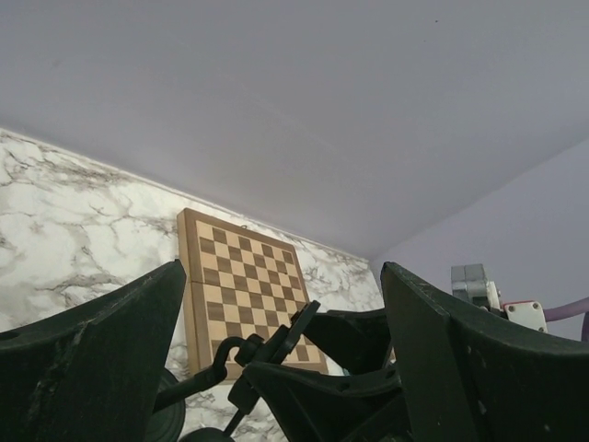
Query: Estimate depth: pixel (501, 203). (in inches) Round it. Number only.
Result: 39
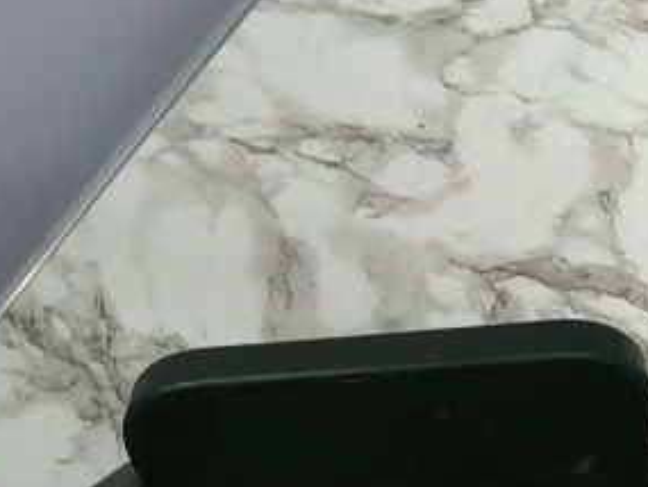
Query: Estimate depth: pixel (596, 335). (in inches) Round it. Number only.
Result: 4
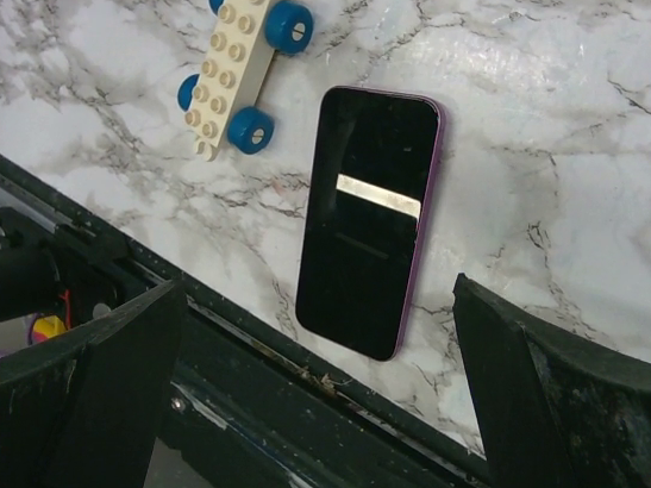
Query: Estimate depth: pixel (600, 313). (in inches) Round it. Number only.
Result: 8
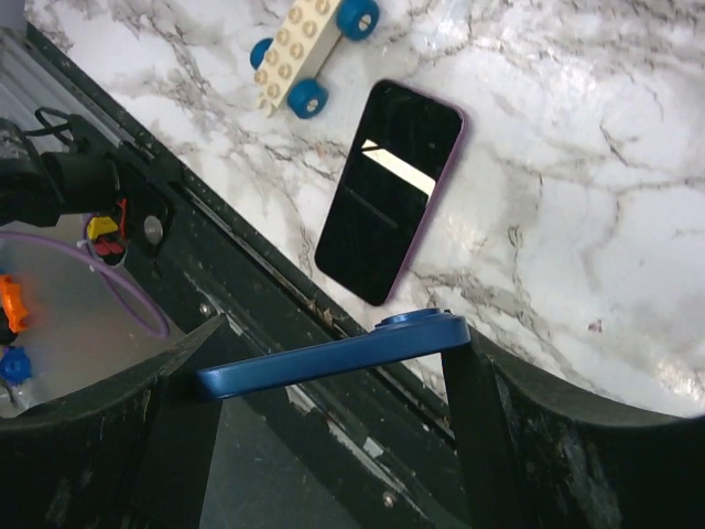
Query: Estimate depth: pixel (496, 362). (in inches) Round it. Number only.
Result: 4
